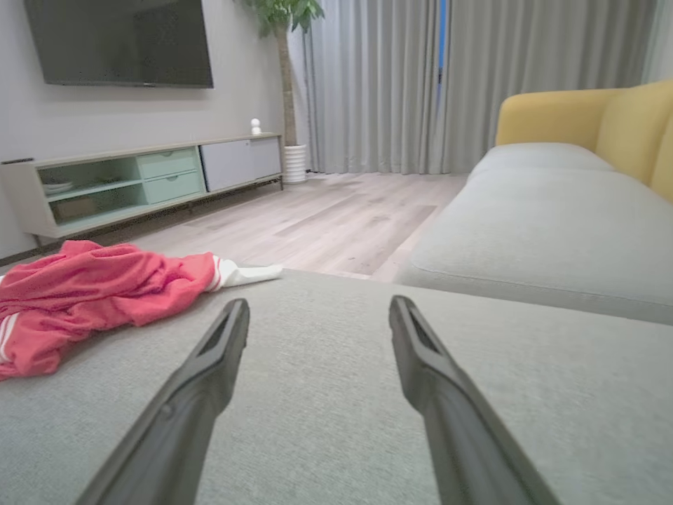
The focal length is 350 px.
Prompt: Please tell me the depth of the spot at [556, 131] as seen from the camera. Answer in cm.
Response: 237.8 cm, roughly.

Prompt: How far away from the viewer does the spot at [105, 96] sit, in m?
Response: The spot at [105, 96] sits about 2.112 m away.

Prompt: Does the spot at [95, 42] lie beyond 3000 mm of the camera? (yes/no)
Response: no

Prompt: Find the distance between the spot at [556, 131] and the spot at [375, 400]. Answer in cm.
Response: Around 269.8 cm, point to point.

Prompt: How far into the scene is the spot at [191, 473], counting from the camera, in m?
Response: It's 0.062 m away.

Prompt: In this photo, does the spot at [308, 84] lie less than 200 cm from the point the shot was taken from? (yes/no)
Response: no

